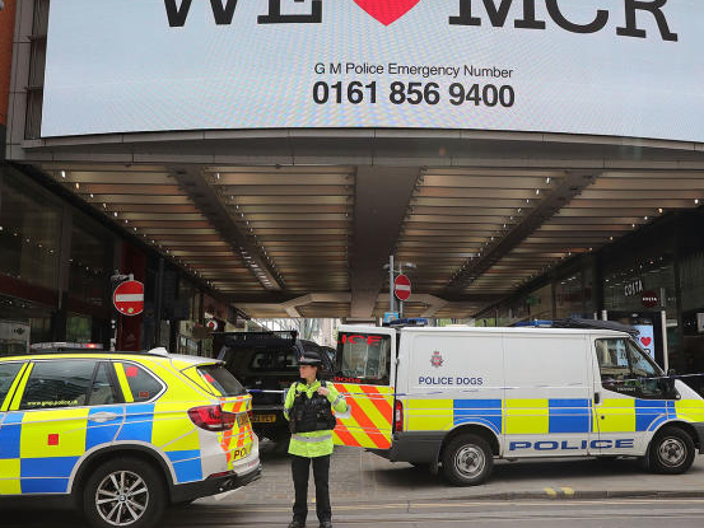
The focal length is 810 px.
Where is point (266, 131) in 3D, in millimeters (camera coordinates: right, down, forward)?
(-2065, -3237, 19912)

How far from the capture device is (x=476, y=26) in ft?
66.3

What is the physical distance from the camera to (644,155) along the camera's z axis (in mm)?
20538

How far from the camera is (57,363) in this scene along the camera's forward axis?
26.3ft

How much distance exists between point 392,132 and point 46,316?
12888mm

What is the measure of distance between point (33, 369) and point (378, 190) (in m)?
16.2

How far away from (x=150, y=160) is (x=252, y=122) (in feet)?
9.74

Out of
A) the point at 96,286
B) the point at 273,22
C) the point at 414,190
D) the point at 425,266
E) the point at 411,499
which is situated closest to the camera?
the point at 411,499

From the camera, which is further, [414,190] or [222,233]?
[222,233]

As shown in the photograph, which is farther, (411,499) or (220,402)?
(411,499)

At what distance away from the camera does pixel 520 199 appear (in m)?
25.3

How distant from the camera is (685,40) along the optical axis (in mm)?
20807

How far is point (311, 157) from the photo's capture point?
20.7m

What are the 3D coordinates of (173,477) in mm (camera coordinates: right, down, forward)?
(-1623, 1958, 7606)

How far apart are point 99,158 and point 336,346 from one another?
12350 millimetres

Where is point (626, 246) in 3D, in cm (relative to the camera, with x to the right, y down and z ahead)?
(1120, -72, 3231)

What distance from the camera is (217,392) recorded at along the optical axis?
320 inches

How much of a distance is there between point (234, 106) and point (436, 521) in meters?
13.9

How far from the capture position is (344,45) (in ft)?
66.1

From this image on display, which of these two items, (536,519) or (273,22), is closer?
(536,519)

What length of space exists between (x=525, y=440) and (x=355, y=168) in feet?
40.0

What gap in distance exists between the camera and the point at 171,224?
3004cm

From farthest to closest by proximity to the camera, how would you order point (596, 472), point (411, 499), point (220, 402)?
point (596, 472), point (411, 499), point (220, 402)
